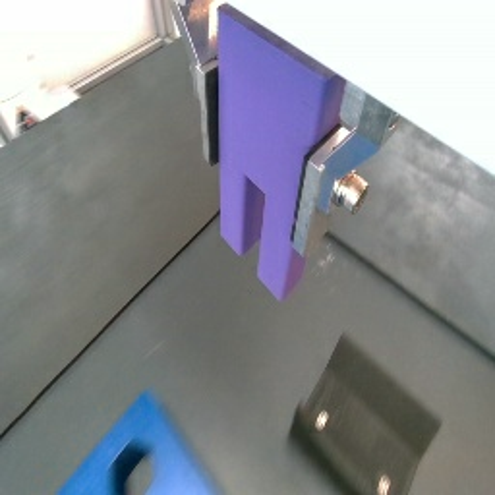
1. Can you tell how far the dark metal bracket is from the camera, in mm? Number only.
343
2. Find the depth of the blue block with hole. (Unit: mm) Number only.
308
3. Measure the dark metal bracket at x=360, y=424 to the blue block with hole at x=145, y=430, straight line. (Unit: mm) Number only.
237
